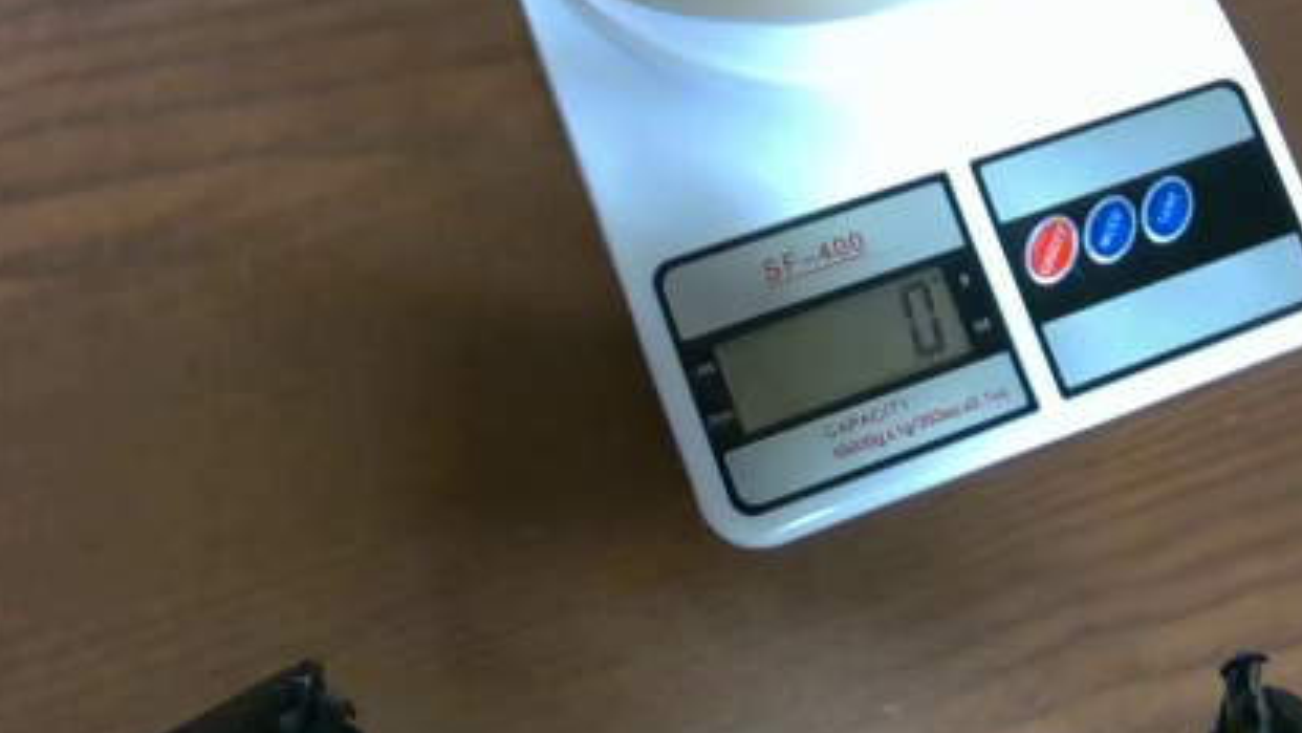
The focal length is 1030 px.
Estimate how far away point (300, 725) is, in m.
0.088
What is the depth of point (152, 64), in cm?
24.0
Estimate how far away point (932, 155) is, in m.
0.223
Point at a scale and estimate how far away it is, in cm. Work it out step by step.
Pixel: (960, 228)
Edges: (609, 247), (1229, 19)
Size in pixels = √((1229 − 609)² + (247 − 19)²) = 661 px
Actual size ≈ 15.1 cm
Distance from the camera = focal length × actual size ÷ size in pixels = 1030 × 15.1 ÷ 661 = 23.5 cm
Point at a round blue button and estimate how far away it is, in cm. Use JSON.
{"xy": [1171, 196], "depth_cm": 22.6}
